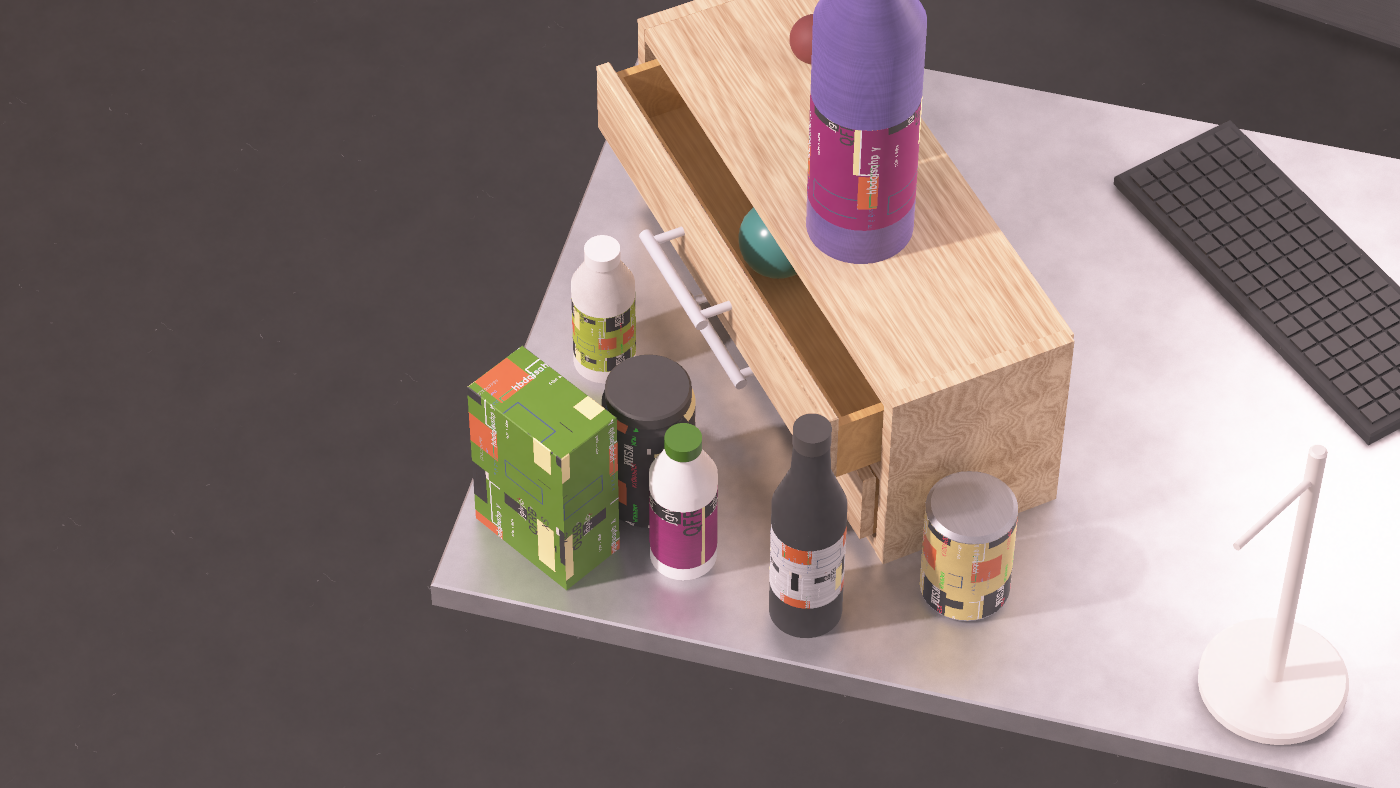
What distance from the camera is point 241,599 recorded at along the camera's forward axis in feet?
14.276

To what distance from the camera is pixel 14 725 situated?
4240mm

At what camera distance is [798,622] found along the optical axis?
3.134 meters

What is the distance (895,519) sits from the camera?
3.158m

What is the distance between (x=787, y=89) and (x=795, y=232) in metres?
0.163

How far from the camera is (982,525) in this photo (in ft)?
10.119

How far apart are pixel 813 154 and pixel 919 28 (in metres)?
0.159

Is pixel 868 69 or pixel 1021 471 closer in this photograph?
pixel 868 69

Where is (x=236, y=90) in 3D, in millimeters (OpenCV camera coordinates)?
(-580, -380, 4863)

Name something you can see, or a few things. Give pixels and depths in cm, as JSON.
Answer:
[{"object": "bottle", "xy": [808, 536], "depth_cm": 304.7}]

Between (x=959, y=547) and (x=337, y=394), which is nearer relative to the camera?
(x=959, y=547)

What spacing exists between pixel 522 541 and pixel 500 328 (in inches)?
56.70

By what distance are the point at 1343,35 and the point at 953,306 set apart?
6.418ft

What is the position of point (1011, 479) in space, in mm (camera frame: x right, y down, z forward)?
(256, 70, 3192)

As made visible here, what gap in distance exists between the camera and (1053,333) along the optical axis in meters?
3.094

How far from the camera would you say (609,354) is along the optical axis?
3294 mm

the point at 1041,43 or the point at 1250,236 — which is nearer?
the point at 1250,236

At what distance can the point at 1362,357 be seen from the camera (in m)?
3.321
